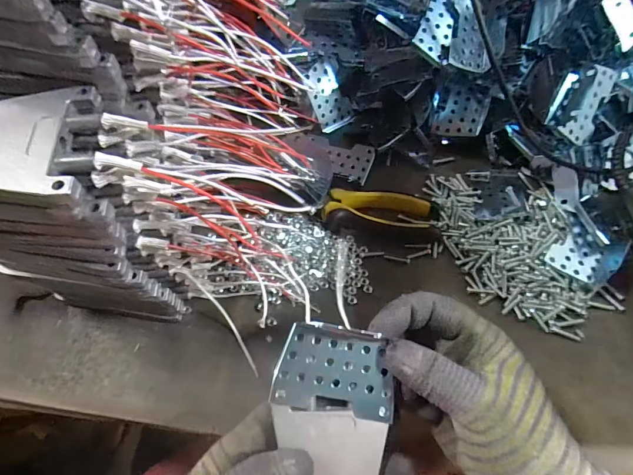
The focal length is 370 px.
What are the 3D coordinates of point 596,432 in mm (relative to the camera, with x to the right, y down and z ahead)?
(200, 140, 264)

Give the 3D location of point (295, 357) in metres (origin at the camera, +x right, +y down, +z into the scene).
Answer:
(-0.012, 0.067, 0.207)

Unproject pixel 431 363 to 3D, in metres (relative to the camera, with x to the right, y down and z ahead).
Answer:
(0.063, 0.069, 0.201)

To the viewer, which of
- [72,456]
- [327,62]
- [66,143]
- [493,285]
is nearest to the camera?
[66,143]

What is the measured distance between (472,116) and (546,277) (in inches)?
6.47

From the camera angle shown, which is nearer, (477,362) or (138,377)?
(477,362)

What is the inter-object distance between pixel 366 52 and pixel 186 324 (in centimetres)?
28.8

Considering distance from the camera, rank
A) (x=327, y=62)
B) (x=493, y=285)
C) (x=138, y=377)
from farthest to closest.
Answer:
(x=327, y=62) → (x=493, y=285) → (x=138, y=377)

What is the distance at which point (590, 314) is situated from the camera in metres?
0.305

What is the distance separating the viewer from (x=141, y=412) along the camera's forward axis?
263 millimetres

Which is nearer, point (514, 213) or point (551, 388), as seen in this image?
point (551, 388)

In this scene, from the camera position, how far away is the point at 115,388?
0.887ft

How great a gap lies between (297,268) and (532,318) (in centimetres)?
19.8

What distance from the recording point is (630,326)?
0.990ft

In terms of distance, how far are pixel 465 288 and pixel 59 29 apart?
0.312m

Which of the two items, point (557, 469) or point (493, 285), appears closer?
point (557, 469)

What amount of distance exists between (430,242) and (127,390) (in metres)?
0.270

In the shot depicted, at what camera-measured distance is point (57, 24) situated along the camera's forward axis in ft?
0.524

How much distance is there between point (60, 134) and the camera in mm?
172

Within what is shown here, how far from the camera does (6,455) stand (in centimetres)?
87.4

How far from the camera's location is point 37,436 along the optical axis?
0.899 m

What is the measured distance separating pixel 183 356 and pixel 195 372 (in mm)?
16

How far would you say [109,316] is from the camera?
295 mm
